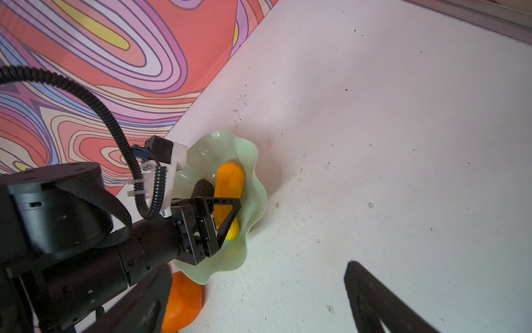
**Question:** Given the yellow fruit at (230, 176) and the orange at (183, 308), which one is closer to the end-effector's fingertips?
(A) the yellow fruit (B) the orange
**Answer:** A

**Question:** What 3D move in camera directions (left/right, up/down, forward/back) takes the bowl at (219, 148) to the position of the yellow fruit at (230, 176)?
(A) right 0.03 m, up 0.05 m and back 0.04 m (B) left 0.03 m, up 0.05 m and back 0.04 m (C) left 0.03 m, down 0.05 m and back 0.04 m (D) right 0.03 m, down 0.05 m and back 0.04 m
**Answer:** D

